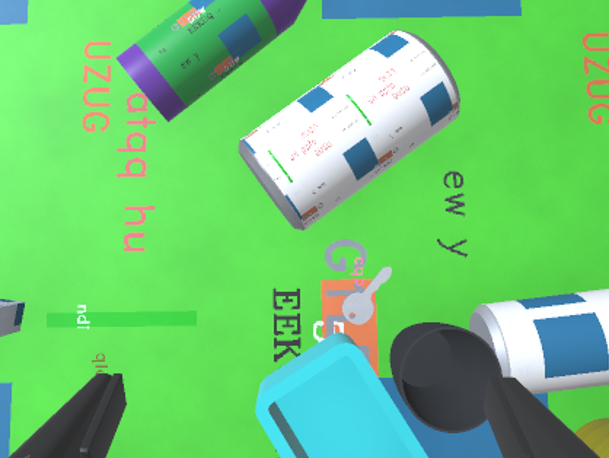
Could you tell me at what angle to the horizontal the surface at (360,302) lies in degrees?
1
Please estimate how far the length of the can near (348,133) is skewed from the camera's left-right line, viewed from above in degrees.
36
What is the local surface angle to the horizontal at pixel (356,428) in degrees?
0
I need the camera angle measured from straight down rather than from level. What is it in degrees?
3
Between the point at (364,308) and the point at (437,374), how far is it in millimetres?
60
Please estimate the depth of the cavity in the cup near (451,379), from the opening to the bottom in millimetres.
63
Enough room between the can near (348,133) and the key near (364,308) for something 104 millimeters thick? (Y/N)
N.
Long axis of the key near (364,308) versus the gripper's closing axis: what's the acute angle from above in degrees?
59
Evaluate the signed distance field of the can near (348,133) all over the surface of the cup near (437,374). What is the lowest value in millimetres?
81
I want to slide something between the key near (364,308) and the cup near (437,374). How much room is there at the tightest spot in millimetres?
19
